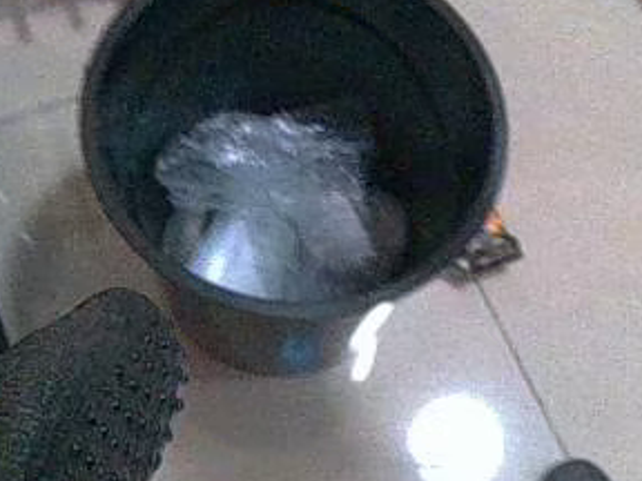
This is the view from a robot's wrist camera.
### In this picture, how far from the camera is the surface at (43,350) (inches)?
approximately 3.3 in

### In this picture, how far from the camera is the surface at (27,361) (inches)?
approximately 3.2 in

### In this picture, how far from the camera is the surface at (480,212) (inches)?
approximately 20.3 in

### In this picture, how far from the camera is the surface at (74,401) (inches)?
approximately 3.1 in

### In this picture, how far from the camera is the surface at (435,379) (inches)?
approximately 28.6 in

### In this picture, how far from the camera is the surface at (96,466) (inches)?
approximately 3.2 in

